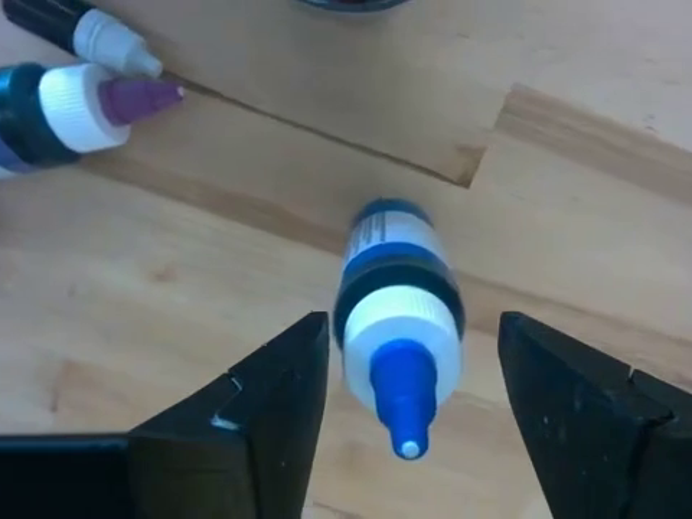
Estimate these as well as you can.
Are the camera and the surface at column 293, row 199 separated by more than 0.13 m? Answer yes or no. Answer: Yes.
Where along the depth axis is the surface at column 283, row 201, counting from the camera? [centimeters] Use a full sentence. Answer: In camera coordinates, the surface at column 283, row 201 has a depth of 19.3 cm.
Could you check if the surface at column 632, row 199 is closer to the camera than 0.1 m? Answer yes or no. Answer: No.
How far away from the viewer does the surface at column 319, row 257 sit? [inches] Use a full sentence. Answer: From the viewpoint of this photo, the surface at column 319, row 257 is 7.9 in away.
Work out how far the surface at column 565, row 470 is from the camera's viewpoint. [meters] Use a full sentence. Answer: The depth of the surface at column 565, row 470 is 0.075 m.
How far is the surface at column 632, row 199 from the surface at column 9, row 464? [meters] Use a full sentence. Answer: The surface at column 9, row 464 lies at a distance from the surface at column 632, row 199 of about 0.207 m.
